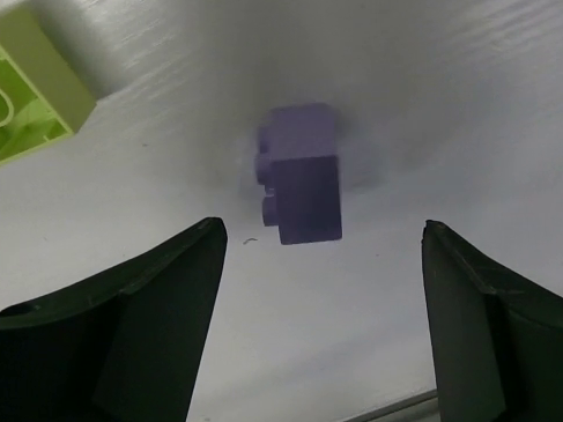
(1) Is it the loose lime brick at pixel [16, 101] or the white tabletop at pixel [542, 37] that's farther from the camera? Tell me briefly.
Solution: The white tabletop, it's more distant.
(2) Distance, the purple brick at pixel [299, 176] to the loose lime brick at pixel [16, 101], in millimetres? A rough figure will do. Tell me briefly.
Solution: They're about 75mm apart.
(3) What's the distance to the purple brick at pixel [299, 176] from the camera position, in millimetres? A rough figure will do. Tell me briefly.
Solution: The purple brick at pixel [299, 176] sits about 128mm away.
